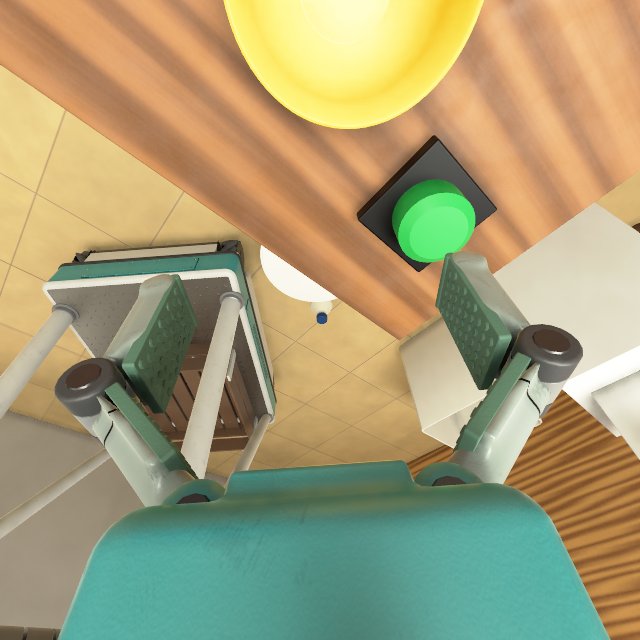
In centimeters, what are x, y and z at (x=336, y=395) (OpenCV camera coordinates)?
(8.6, 39.2, 182.2)

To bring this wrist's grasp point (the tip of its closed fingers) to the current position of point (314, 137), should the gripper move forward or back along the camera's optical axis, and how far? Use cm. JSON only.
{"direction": "forward", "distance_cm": 14.8}

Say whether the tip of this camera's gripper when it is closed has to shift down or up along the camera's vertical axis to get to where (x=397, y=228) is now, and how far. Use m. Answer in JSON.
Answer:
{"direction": "up", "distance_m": 0.066}

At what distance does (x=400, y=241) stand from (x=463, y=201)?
57 millimetres

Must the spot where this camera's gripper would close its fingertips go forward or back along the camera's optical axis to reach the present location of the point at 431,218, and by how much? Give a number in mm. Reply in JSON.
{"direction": "forward", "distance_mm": 145}

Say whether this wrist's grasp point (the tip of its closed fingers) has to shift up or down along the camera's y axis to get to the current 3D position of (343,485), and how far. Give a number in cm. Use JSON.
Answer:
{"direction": "down", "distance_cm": 4.0}

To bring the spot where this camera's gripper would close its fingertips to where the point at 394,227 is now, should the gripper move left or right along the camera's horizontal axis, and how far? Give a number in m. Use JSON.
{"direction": "right", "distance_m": 0.068}

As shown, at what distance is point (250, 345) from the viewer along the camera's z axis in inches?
47.76

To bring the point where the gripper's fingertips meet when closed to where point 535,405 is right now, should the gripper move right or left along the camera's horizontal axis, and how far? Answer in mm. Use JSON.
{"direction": "right", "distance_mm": 56}

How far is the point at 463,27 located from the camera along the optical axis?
19.3 centimetres

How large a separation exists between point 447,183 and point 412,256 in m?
0.065

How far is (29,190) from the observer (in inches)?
42.19

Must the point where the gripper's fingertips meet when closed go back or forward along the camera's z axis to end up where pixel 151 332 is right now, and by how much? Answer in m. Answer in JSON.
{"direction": "back", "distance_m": 0.030}

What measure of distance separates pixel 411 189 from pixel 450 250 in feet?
0.202

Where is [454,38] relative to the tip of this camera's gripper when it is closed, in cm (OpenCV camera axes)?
(7.9, -14.7, 6.3)

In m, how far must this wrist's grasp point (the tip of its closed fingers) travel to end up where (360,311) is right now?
0.278

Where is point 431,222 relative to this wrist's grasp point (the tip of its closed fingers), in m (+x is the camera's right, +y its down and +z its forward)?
(0.092, -0.066, 0.147)

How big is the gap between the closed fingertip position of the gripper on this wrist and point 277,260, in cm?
89.9

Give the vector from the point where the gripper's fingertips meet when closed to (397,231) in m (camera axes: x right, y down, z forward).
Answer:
(0.068, -0.063, 0.163)

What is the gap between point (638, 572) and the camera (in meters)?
1.330
